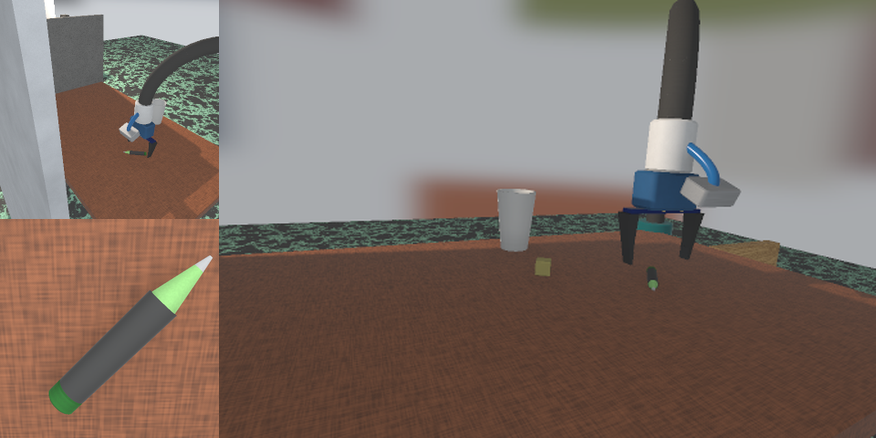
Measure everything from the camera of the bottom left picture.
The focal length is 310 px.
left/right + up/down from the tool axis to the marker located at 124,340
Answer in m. Right: 0.009m, up: 0.008m.
